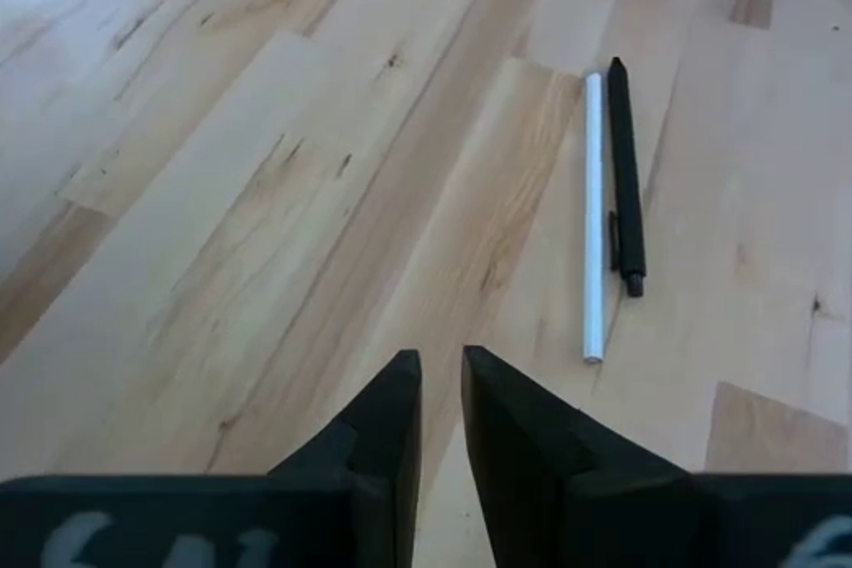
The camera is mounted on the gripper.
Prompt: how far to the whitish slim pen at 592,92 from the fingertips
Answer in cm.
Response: The whitish slim pen at 592,92 is 22.6 cm away.

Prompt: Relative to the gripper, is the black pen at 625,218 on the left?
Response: Nope.

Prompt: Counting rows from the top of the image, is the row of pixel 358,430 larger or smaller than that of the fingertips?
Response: The row number is larger for pixel 358,430.

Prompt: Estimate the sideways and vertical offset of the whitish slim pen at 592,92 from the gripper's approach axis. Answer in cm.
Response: It's 9.6 cm right and 5.3 cm up in the gripper's frame.

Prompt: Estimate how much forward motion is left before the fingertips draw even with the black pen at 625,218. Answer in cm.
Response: Roughly 13.4 cm ahead of the tips.

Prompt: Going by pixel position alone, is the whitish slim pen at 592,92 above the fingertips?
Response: Yep.

